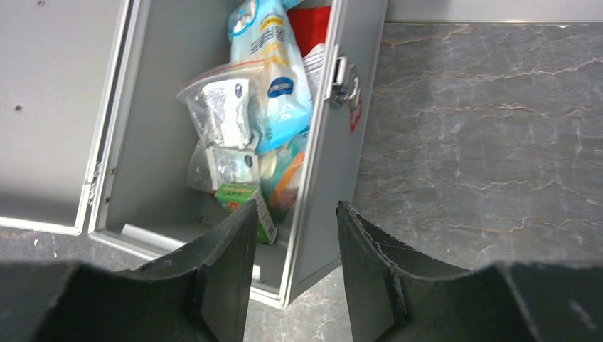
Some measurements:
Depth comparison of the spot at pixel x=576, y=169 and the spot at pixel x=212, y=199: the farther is the spot at pixel x=212, y=199.
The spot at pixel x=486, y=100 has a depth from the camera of 237 mm.
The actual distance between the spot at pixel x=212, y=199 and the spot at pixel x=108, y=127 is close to 125 mm.
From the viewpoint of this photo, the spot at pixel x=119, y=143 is 234 mm away.
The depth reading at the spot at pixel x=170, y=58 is 261 mm.
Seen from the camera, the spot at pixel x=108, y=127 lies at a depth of 225 mm.
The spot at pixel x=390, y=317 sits 57 mm from the camera.
